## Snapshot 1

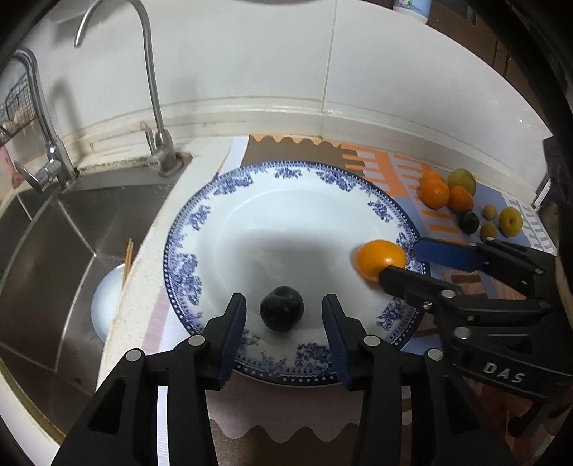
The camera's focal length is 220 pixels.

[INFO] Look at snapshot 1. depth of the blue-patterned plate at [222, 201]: 7.7 inches.
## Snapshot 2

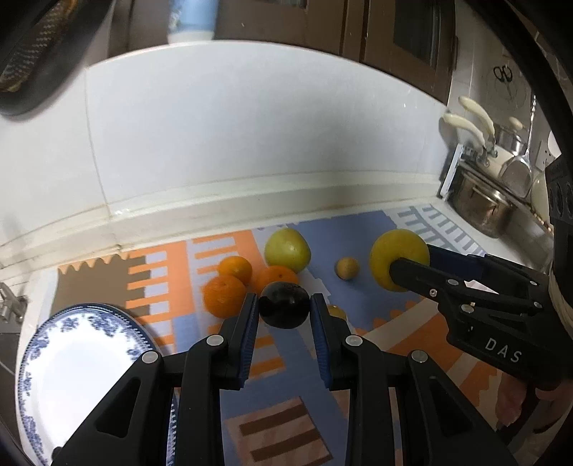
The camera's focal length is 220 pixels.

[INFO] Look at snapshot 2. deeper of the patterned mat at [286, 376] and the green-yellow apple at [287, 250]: The green-yellow apple.
